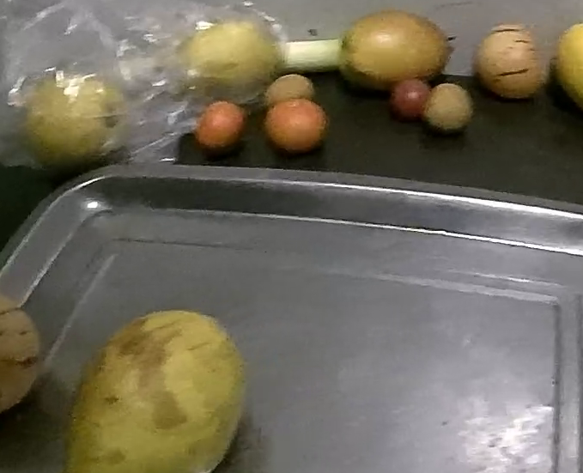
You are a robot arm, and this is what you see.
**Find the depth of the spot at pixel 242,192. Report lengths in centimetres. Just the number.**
31.3

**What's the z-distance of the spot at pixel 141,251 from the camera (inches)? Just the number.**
11.9

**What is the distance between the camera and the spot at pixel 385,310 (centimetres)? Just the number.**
25.8

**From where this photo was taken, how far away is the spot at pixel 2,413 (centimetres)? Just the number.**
23.8

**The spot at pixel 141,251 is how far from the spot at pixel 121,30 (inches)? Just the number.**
5.1

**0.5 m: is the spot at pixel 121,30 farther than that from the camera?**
no

